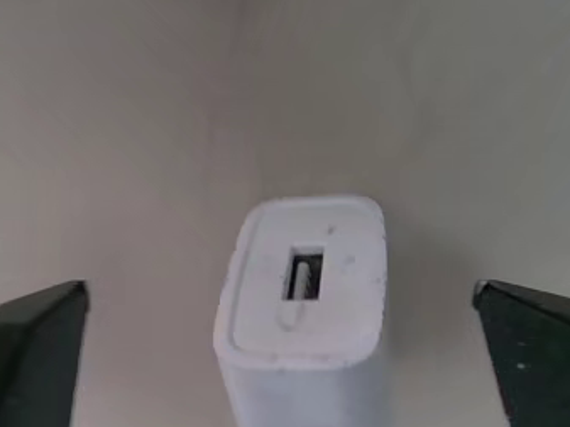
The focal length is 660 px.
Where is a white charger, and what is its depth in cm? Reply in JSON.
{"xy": [310, 363], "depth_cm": 9.0}
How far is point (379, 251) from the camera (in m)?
0.10
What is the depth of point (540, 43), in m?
0.09
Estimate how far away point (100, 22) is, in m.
0.10
